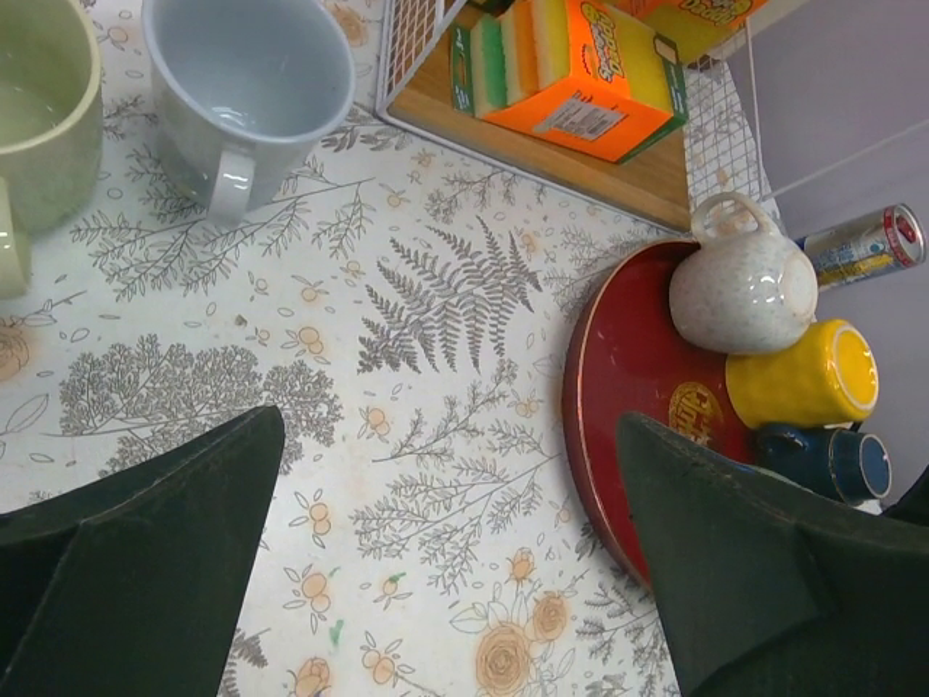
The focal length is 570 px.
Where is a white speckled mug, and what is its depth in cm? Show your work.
Position in the image: (743, 296)
Endpoints: (725, 352), (769, 218)
Apparent size = √((769 - 725)² + (352 - 218)²) = 141 px
Actual size ≈ 10.6 cm
Distance from the camera = focal length · actual size / apparent size = 570 · 10.6 / 141 = 42.9 cm
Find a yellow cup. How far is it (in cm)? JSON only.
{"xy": [820, 381], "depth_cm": 43.1}
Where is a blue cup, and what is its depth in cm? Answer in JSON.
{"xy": [839, 463], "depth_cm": 43.7}
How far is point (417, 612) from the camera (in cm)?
31.7
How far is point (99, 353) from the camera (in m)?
0.265
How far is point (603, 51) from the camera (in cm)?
37.4
